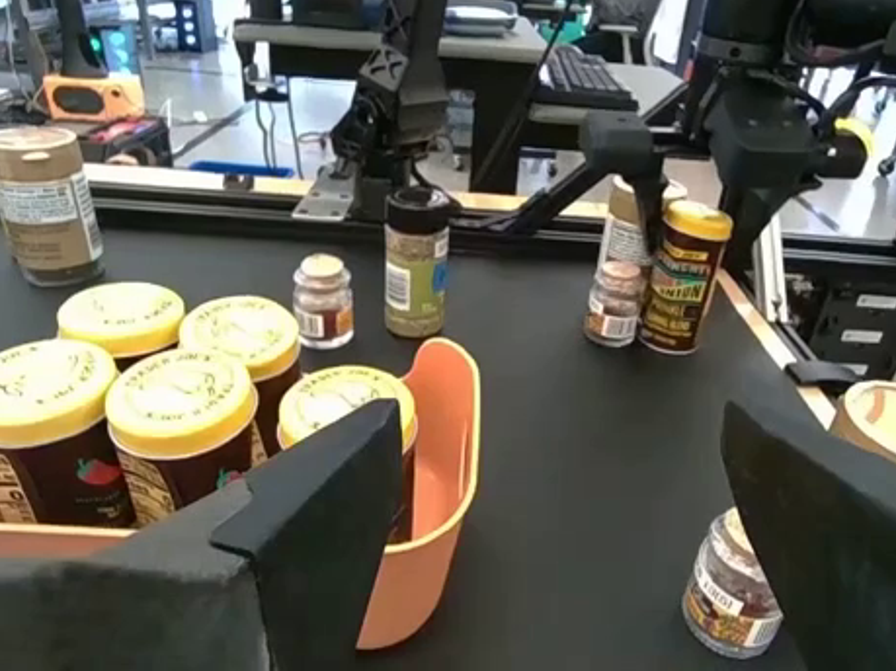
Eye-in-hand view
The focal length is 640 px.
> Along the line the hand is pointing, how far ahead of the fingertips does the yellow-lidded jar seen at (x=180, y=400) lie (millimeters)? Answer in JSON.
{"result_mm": 102}
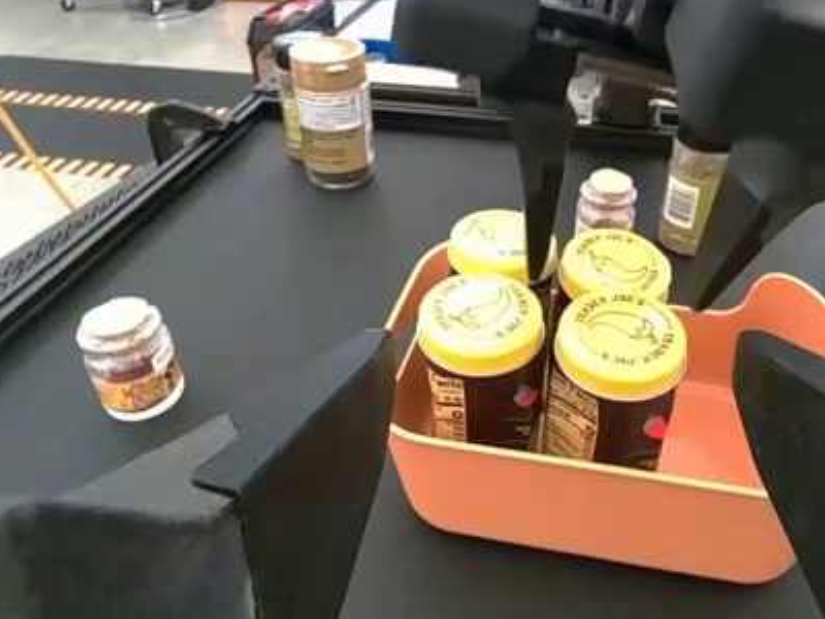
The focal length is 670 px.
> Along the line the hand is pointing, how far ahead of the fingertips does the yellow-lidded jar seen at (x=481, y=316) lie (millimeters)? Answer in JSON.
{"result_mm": 139}
